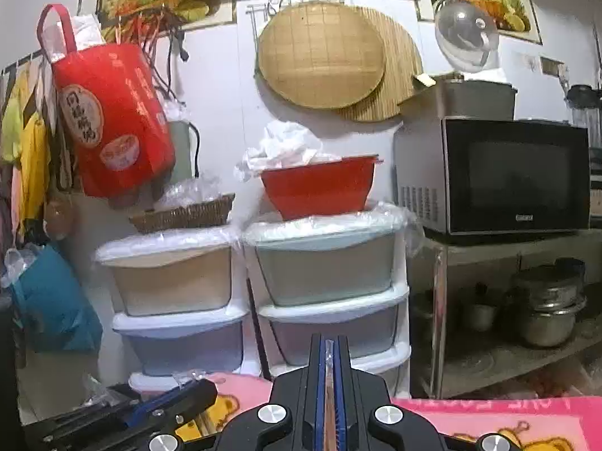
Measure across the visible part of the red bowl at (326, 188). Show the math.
Physical span: about 23.8 cm
Edges: (268, 197), (372, 181)
Span in the image = sqrt((372 - 268)^2 + (197 - 181)^2) = 105 px
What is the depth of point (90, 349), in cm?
92.3
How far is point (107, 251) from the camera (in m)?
0.65
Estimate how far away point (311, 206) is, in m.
0.73
